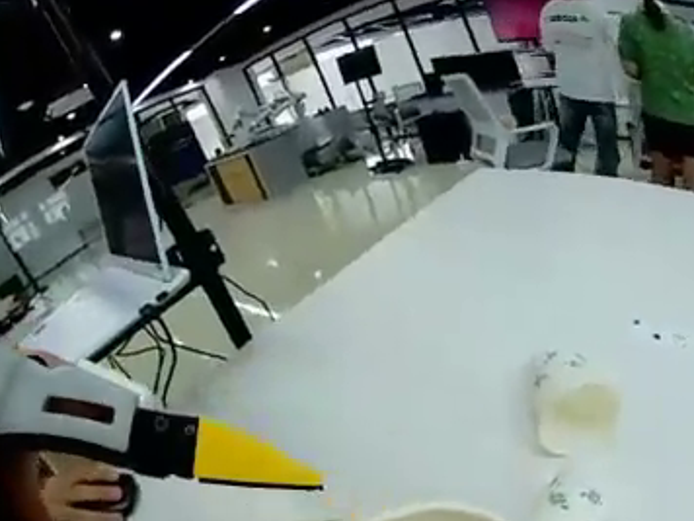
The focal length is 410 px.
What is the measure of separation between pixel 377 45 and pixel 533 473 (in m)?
5.72

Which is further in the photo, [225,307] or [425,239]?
[425,239]

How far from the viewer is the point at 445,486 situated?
290 millimetres

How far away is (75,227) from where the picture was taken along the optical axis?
5.08m

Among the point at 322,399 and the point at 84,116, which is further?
the point at 84,116

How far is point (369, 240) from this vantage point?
2802mm

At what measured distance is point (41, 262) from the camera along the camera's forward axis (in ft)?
15.67

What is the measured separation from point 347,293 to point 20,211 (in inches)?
238.63

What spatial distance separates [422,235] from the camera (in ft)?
2.54

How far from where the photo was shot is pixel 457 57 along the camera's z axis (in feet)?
12.18

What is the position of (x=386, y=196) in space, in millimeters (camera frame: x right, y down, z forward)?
(365, -581, 3649)

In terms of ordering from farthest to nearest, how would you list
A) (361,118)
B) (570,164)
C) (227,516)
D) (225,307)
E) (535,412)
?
1. (361,118)
2. (570,164)
3. (225,307)
4. (535,412)
5. (227,516)

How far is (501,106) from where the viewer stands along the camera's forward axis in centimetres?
354.6

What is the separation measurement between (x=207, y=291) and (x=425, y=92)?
409.9cm

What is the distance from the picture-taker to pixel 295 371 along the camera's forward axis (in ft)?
1.60

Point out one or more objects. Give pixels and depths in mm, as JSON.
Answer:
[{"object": "white table", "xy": [414, 334], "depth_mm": 493}]

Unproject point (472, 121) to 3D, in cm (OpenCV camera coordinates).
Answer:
(73.1, -81.2, 219.0)

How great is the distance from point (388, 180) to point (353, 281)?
11.851ft
